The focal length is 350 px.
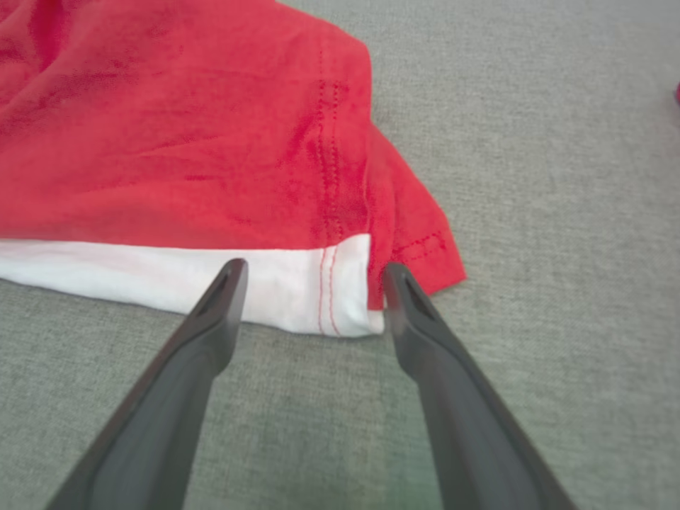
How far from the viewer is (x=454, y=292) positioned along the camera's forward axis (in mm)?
122

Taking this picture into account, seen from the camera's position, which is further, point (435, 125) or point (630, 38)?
point (630, 38)

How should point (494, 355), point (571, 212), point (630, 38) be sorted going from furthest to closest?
point (630, 38), point (571, 212), point (494, 355)

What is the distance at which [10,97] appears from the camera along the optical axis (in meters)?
0.137

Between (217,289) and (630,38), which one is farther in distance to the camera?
(630,38)

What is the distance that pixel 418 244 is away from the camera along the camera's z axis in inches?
4.84

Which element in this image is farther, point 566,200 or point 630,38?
point 630,38

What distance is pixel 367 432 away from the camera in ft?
0.339

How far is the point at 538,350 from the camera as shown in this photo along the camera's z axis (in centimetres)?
11.3

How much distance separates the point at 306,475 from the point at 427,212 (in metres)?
0.093

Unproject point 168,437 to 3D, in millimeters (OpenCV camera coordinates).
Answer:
(-30, 32, 59)

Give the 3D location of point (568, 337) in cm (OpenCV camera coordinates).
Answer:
(7.3, 2.7, 11.5)

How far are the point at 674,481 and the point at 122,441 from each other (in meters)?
0.141

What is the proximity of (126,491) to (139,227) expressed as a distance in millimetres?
96

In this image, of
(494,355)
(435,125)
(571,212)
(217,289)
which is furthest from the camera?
(435,125)

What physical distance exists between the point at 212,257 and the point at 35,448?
83 millimetres

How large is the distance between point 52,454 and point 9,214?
9.0 centimetres

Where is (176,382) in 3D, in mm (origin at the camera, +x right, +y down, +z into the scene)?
(-32, 25, 67)

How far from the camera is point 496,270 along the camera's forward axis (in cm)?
12.5

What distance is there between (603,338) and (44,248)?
8.00 inches

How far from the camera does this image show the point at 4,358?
0.114 meters

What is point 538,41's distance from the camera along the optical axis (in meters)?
0.198

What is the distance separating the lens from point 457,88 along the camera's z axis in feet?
0.574
